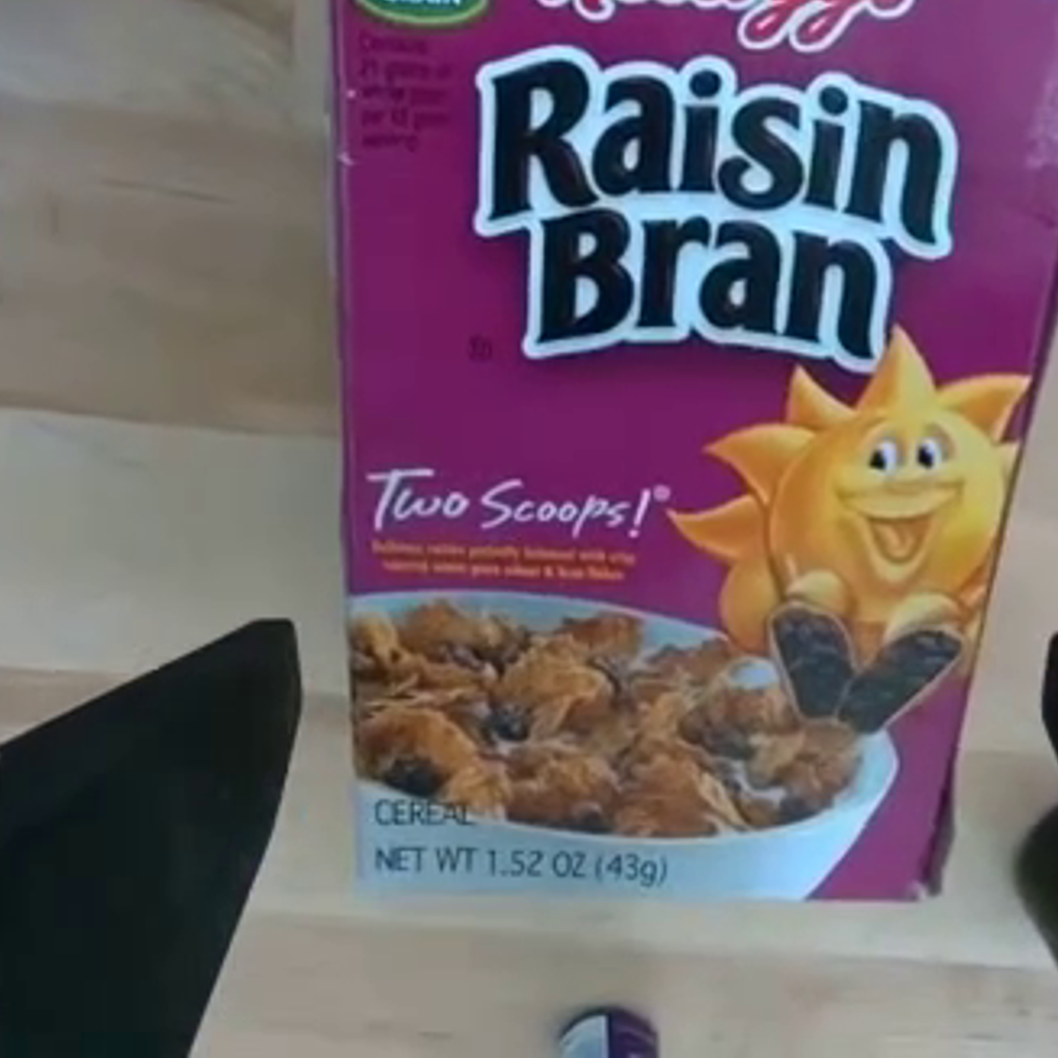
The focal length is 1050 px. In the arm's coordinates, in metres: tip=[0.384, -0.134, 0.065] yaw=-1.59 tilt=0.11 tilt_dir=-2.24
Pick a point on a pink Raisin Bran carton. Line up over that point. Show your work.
Pink Raisin Bran carton: pixel (713, 105)
Going straight down, the gripper lands at: (664, 622)
Error right in the image ≈ 0.004 m
Error up in the image ≈ 0.055 m
Image right, in the arm's axes = (cos(yaw), sin(yaw)) = (cos(-1.59), sin(-1.59)) = (-0.019, -1.000)
Image up, in the arm's axes = (-sin(yaw), cos(yaw)) = (1.000, -0.019)
Move = error right × image right + error up × image up = 0.004 × (-0.019, -1.000) + 0.055 × (1.000, -0.019) = (0.055, -0.005) m
New position = tip + move = (0.384, -0.134) + (0.055, -0.005) = (0.439, -0.139) m
Length of the move = √(0.055² + (-0.005)²) = 0.055 m
Lined up to begin with (within 0.02 m)? 0.055 ≥ 0.02, so no
